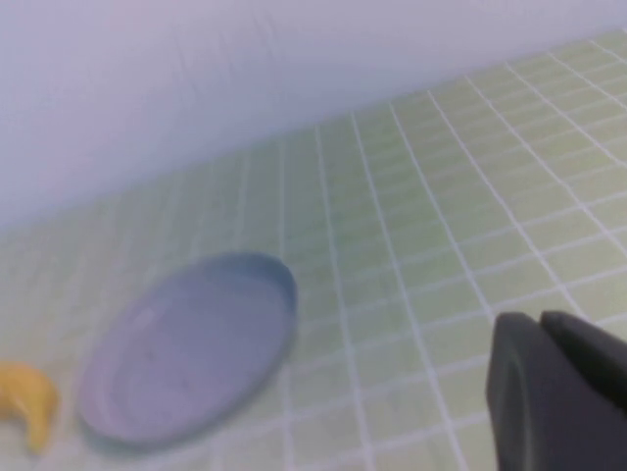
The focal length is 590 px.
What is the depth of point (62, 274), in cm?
68.7
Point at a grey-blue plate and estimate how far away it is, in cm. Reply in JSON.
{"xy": [187, 354], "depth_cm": 48.9}
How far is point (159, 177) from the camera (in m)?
0.83
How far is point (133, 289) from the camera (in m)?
0.60
